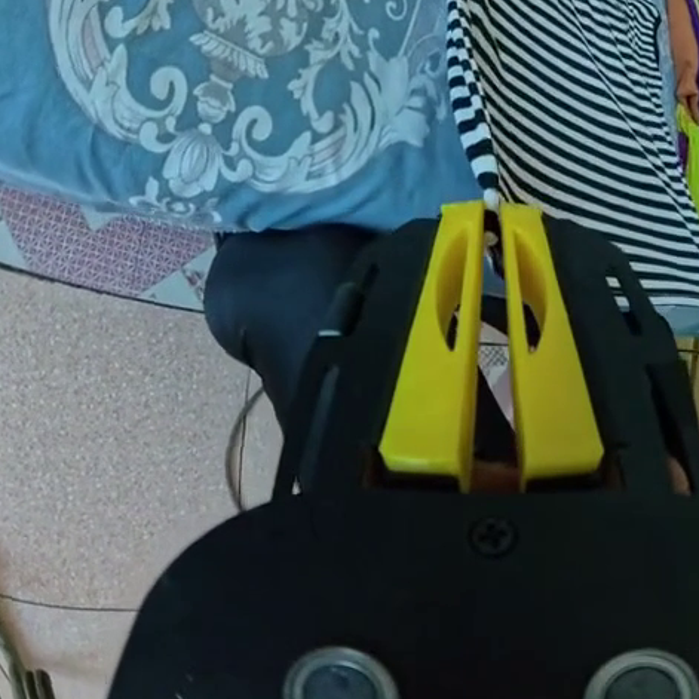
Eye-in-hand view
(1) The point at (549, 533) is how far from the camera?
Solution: Around 5.3 centimeters.
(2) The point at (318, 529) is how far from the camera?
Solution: Around 6.3 centimeters.
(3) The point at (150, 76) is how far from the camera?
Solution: Around 27.2 centimeters.
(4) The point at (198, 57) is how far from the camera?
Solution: Around 28.3 centimeters.
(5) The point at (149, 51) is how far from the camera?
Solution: Around 26.4 centimeters.
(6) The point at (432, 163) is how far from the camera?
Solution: Around 42.0 centimeters.
